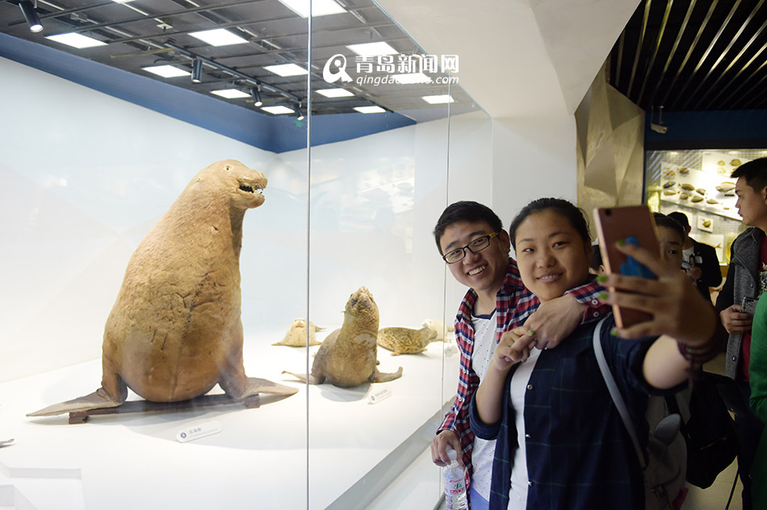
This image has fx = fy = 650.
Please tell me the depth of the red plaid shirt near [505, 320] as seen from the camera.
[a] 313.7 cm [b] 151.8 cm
b
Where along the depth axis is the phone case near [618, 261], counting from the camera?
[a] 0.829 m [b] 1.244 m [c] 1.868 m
a
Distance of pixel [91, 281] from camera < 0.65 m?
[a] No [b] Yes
a
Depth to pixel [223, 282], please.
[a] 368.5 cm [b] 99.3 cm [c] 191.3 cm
c
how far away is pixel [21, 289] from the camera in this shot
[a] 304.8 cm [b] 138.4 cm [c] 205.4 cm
b
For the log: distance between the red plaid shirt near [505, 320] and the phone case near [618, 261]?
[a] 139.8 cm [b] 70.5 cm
b
